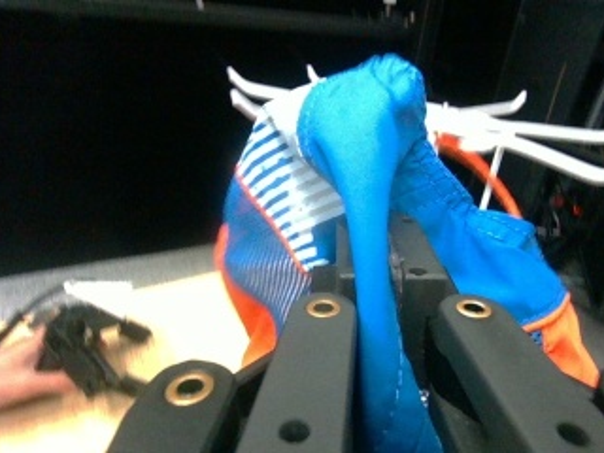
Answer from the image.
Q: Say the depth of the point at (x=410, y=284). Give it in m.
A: 0.08
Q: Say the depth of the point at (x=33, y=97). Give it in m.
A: 1.28
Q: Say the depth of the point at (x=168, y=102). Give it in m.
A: 1.43
